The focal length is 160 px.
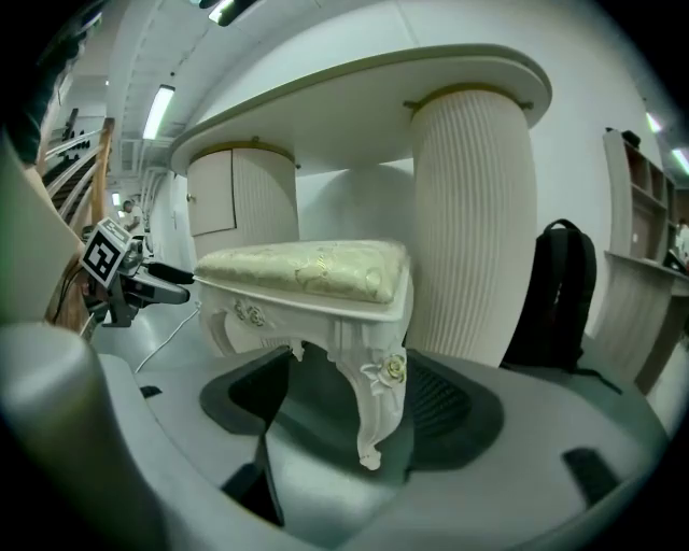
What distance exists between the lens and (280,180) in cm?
45.8

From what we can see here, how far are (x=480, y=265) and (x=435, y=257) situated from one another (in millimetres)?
87

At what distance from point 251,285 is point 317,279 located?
0.240ft

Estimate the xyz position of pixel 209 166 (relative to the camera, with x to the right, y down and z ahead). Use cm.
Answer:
(-36.6, -28.7, 31.2)

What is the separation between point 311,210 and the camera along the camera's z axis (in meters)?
0.84

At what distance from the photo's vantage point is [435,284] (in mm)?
312

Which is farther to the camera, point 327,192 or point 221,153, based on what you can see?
point 327,192

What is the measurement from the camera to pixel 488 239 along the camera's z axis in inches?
8.65

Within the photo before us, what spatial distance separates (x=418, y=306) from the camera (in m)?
0.37

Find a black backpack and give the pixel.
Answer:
(549,296)

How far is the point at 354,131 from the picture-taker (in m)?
0.36

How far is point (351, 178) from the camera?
0.70m

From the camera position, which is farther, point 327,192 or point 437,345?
point 327,192

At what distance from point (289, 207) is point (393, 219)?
0.43 meters

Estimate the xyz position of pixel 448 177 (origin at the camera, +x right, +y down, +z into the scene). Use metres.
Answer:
(0.180, -0.169, 0.234)

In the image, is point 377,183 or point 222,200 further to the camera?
point 377,183

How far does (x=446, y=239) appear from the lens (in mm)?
272

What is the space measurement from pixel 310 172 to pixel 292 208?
319mm
